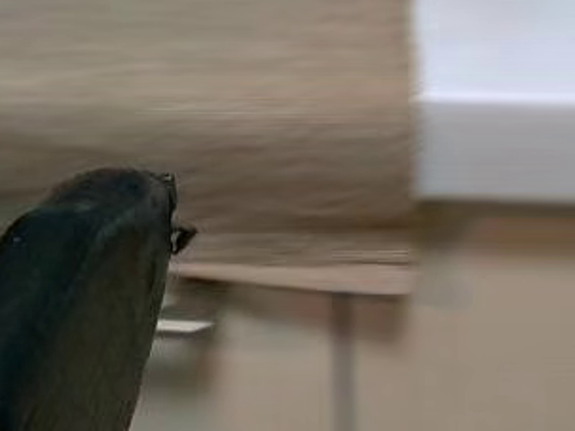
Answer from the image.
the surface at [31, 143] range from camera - 0.23 metres
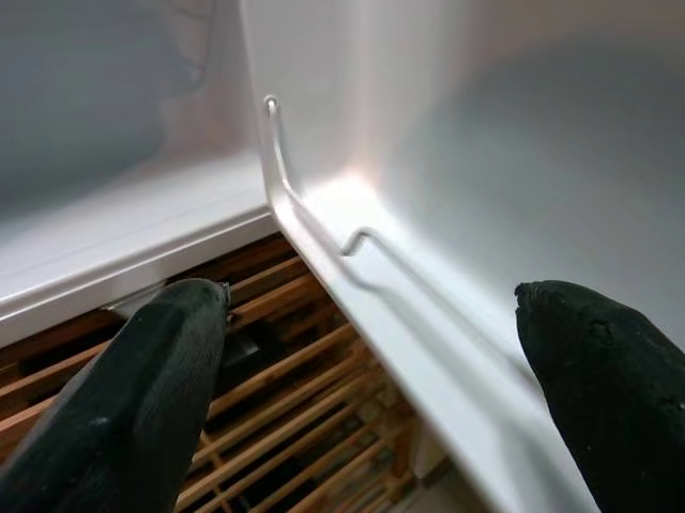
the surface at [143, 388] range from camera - 0.06 metres
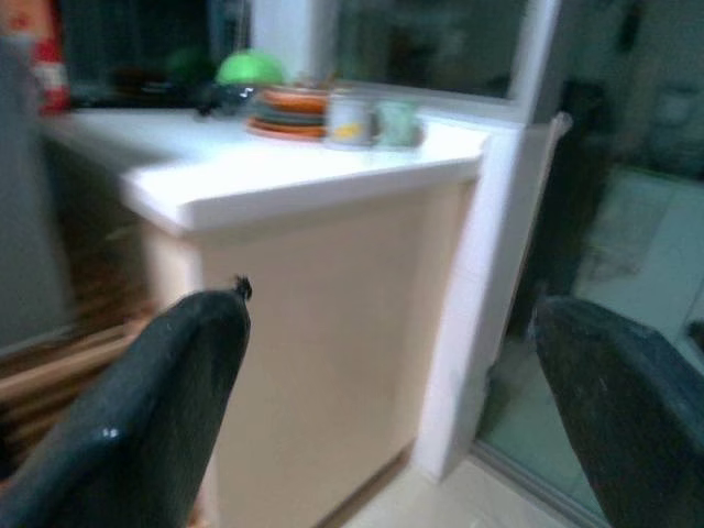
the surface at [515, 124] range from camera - 0.72 metres
